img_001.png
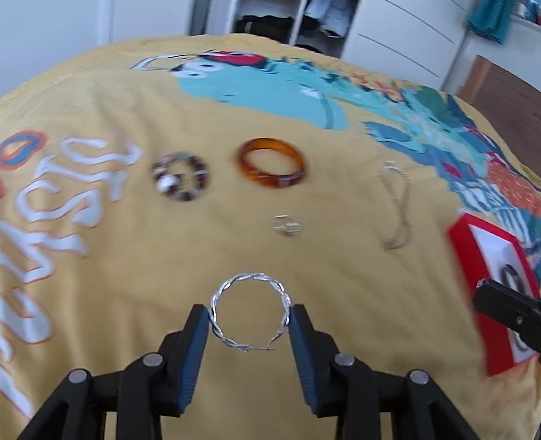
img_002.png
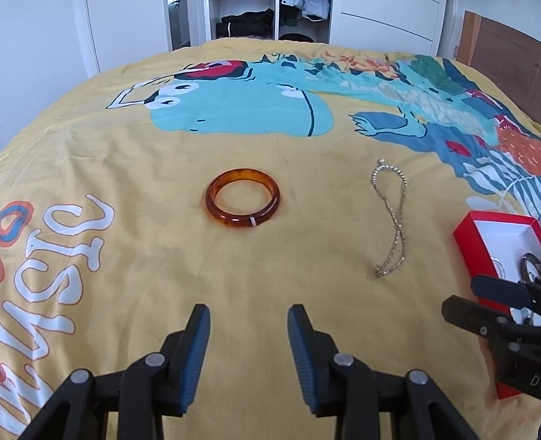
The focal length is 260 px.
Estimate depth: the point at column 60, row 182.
I'd estimate 27.0 centimetres.

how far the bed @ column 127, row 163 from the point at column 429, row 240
Close to 38.1 centimetres.

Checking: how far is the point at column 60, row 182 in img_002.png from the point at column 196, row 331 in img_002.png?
Estimated: 33.4 centimetres.

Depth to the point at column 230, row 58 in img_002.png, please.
66.3 centimetres from the camera.

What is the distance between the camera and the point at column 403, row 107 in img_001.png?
About 69.5 centimetres.

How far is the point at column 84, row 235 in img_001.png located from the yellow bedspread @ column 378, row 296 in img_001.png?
Around 23.7 centimetres.

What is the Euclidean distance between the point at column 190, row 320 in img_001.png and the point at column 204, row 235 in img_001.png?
~10.4 centimetres

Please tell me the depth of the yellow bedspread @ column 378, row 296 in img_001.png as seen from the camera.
The yellow bedspread @ column 378, row 296 in img_001.png sits about 19.6 centimetres away.

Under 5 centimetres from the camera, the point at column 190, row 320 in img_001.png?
No.

